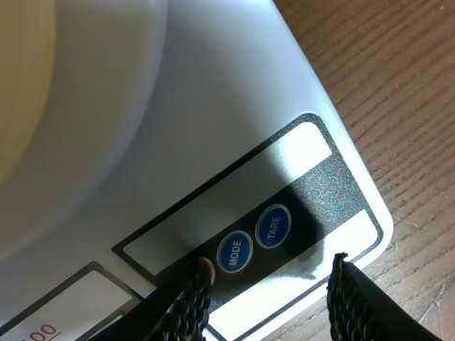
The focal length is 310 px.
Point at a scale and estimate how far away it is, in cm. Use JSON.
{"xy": [191, 161], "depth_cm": 8.2}
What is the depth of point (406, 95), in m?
0.112
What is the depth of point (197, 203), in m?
0.086
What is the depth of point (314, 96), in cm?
8.4
